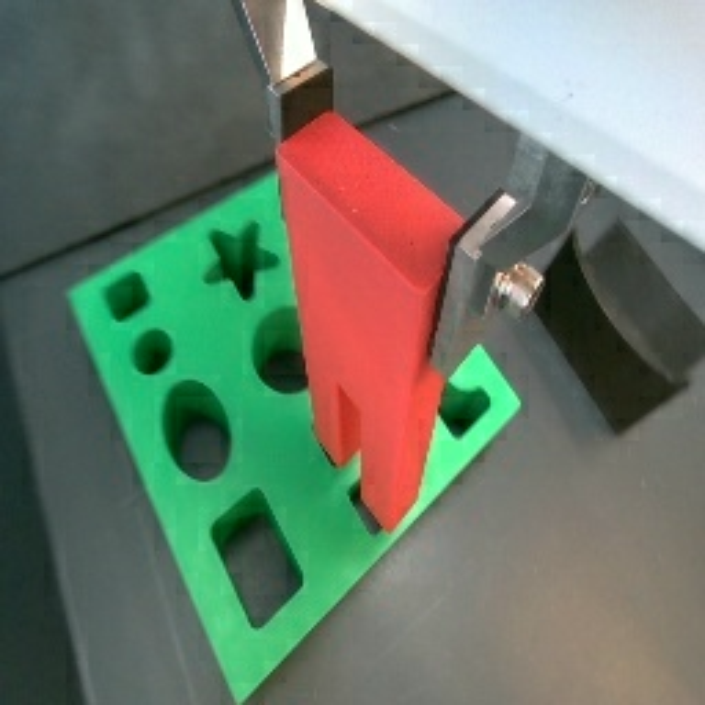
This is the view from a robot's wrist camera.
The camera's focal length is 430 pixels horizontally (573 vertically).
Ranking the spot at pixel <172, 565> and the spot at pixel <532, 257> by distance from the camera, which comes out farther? It would be the spot at pixel <532, 257>.
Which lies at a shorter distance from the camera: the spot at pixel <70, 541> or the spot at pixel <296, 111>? The spot at pixel <296, 111> is nearer the lens.
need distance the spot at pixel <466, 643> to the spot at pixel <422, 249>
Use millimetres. Approximately 246 millimetres.
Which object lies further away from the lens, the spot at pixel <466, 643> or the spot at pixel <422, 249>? The spot at pixel <466, 643> is farther.
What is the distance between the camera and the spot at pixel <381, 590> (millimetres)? The depth is 297 millimetres.
